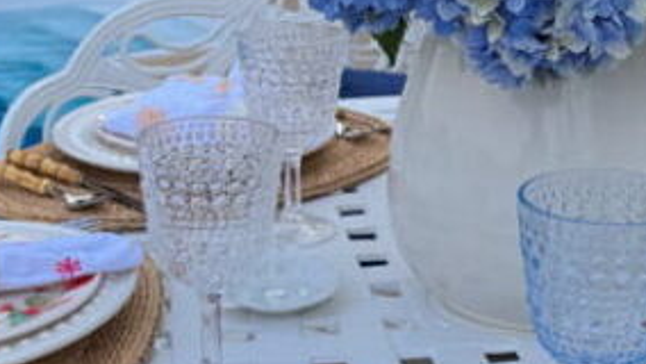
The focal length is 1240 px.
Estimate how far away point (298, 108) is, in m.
1.309
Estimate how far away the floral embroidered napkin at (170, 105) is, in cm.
155.9
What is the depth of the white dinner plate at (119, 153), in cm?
151.6
